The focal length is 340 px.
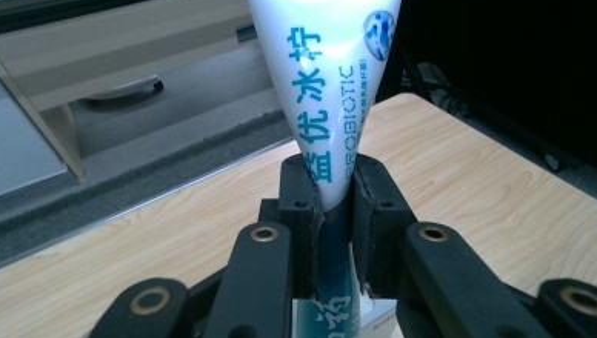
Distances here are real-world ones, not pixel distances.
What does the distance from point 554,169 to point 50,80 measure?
1.850 meters

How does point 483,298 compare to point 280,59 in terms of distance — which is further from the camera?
point 280,59

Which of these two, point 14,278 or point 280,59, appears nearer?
point 280,59

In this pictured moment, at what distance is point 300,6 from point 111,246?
1.364 ft

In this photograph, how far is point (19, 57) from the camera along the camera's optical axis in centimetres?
103.3

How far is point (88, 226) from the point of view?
1.197 metres

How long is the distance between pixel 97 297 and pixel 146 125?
139.4 centimetres

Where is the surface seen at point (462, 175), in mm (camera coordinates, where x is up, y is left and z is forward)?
(-9, -219, 447)

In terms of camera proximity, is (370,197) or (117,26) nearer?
(370,197)

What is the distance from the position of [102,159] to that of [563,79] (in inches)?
70.03

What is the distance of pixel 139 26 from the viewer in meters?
1.167

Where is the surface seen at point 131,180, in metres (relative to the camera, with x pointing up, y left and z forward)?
(-0.047, 0.681, 1.353)

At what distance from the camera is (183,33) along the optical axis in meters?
1.261

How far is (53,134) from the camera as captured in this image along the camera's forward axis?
1204 mm

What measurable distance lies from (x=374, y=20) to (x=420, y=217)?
36.3 centimetres

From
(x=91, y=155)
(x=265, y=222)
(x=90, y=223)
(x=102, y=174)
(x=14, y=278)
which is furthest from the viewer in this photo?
(x=91, y=155)

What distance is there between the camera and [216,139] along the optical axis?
1.504 m

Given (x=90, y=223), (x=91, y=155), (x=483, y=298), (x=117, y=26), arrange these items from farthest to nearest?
(x=91, y=155)
(x=90, y=223)
(x=117, y=26)
(x=483, y=298)

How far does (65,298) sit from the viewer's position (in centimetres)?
35.5

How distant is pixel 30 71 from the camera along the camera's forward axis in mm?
1068

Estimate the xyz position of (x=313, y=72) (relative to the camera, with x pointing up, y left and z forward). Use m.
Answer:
(0.023, -0.003, 0.080)

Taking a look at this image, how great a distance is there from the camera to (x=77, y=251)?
0.396 meters

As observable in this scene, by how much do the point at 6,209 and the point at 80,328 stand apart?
126.7 cm
